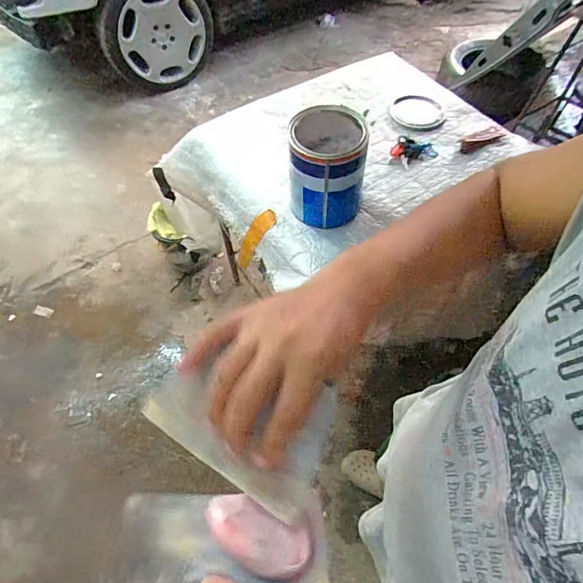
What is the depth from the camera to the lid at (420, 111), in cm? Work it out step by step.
Edges: (388, 110), (444, 116)
Physical size across the line of sight ≈ 16.2 cm
Size in pixels = √((444 - 388)² + (116 - 110)²) = 56 px
Focal length ≈ 440 px
Depth = focal length × physical size / size in pixels = 440 × 16.2 / 56 = 127.3 cm
